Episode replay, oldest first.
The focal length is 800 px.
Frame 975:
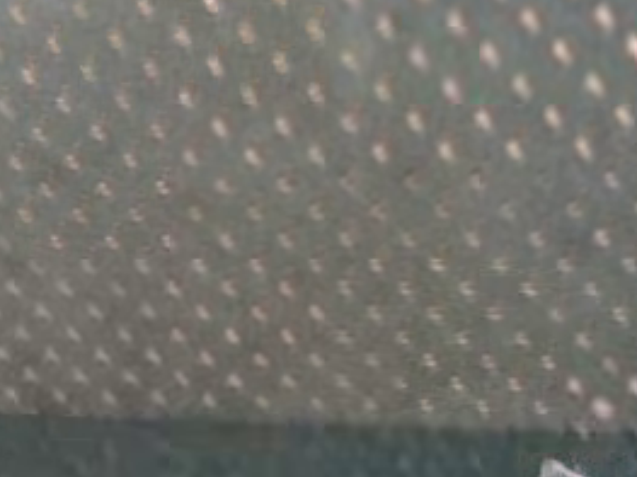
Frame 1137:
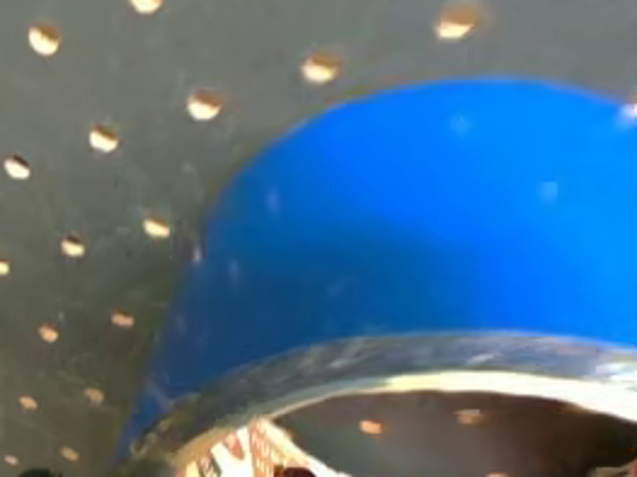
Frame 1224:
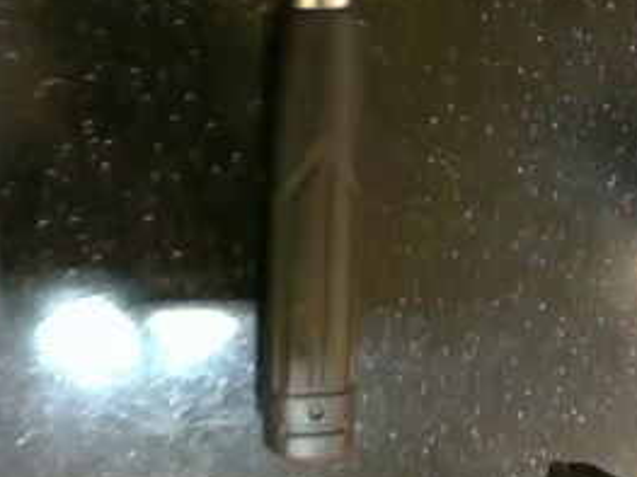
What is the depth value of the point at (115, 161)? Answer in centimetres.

Looks like 13.6 cm.

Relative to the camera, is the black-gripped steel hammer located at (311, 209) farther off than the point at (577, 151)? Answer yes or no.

no

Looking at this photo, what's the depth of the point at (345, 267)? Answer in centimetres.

The camera is 13.9 cm from the point at (345, 267).

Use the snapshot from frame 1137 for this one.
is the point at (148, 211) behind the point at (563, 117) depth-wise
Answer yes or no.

yes

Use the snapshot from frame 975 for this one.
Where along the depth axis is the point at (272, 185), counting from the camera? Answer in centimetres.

The camera is 33.6 cm from the point at (272, 185).

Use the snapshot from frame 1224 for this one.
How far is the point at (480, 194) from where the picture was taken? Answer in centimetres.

15.3 cm, roughly.

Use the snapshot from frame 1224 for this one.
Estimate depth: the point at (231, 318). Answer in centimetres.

I'd estimate 14.8 cm.

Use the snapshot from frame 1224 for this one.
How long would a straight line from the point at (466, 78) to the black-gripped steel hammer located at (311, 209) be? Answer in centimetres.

3.8 cm

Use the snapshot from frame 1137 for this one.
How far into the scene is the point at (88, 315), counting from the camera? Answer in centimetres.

Roughly 15.1 cm.

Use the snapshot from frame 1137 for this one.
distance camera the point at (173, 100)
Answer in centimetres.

Close to 11.9 cm.

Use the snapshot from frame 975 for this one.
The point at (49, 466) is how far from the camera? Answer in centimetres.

I'd say 36.8 cm.

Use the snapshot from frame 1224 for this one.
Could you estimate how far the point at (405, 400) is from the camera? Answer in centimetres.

About 16.1 cm.

